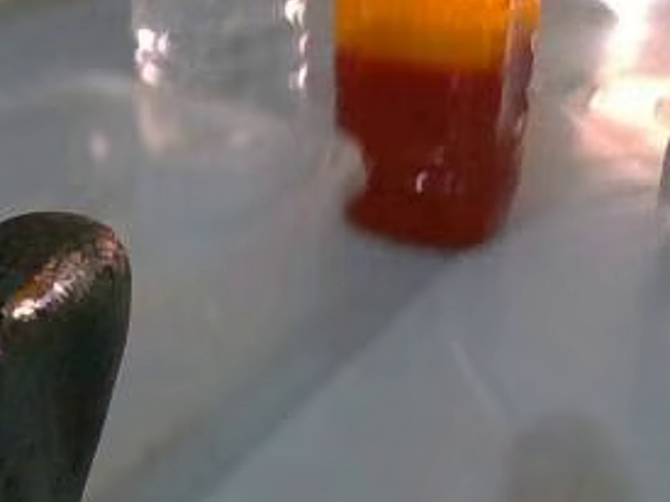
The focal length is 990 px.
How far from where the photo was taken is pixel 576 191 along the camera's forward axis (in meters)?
0.340

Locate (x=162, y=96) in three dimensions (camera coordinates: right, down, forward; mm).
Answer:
(-65, -58, 370)

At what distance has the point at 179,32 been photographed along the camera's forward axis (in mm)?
354

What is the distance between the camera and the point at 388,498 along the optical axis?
0.203 m

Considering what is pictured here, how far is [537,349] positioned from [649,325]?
3.2 centimetres

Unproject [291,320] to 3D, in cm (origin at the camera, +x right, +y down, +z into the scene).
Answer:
(-1.2, 1.9, 27.0)

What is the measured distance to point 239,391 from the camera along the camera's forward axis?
24.1 cm

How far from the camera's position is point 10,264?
83 millimetres

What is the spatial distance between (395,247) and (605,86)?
0.185m

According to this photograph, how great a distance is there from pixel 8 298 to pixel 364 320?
0.638 feet

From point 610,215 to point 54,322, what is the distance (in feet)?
0.873

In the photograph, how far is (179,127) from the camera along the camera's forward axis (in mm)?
371

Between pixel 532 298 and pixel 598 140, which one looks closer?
pixel 532 298

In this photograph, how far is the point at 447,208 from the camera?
30.4 cm

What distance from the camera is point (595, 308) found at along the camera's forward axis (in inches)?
10.62

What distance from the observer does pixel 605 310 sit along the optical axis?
26.8 cm

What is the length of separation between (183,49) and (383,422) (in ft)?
0.601

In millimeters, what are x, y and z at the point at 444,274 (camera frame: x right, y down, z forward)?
(33, 7, 291)

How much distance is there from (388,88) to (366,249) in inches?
1.98
